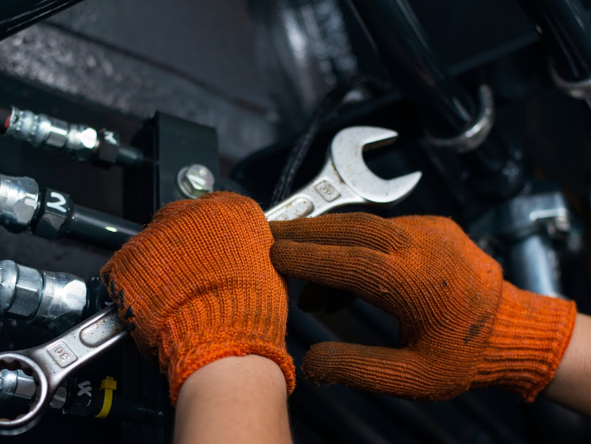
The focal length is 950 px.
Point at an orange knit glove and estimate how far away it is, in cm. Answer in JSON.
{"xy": [427, 306], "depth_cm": 66.4}
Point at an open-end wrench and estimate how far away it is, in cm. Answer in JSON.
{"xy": [109, 325], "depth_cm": 63.7}
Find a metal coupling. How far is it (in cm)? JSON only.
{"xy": [9, 288], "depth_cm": 63.5}
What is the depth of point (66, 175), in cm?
83.9
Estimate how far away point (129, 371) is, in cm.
72.8
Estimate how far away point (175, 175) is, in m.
0.76
